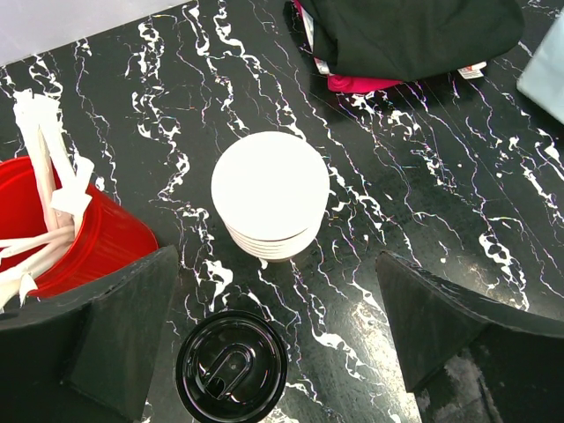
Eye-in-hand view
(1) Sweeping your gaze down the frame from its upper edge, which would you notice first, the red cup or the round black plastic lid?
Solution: the red cup
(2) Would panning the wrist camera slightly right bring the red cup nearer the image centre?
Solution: no
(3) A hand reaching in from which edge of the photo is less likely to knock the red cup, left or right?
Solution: right
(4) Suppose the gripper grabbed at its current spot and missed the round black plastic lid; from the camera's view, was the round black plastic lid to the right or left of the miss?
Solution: left
